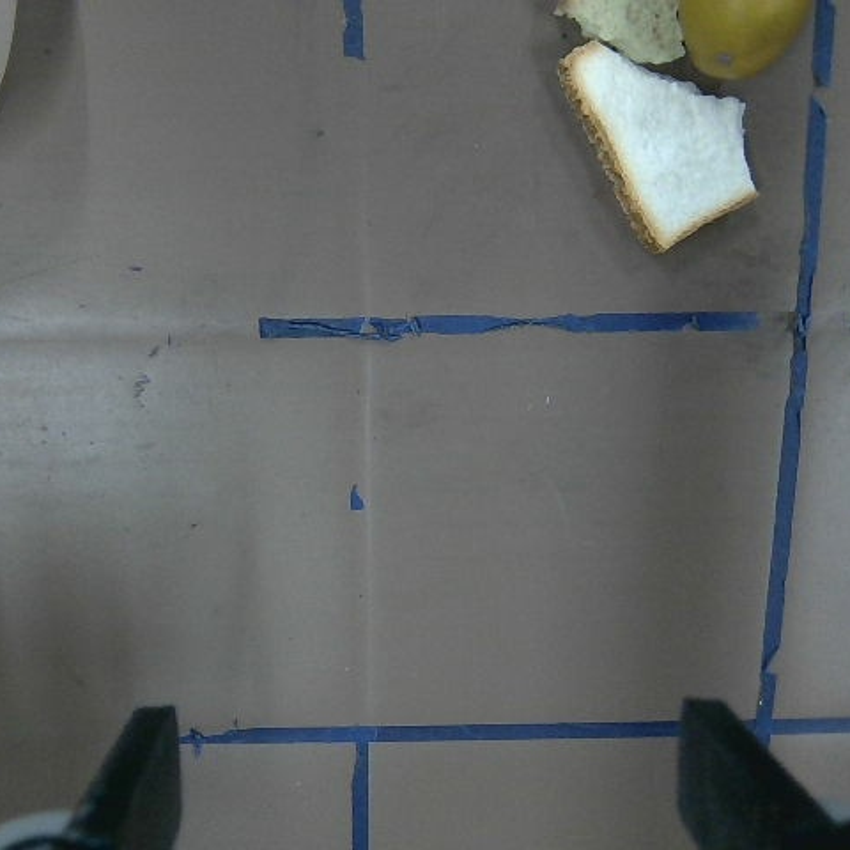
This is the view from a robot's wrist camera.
distance from fingertips to the yellow-green fruit seen at <735, 36>? [centimetres] 34.7cm
from the fingertips, is the bread slice seen at <668, 140> under 20cm away
True or false? False
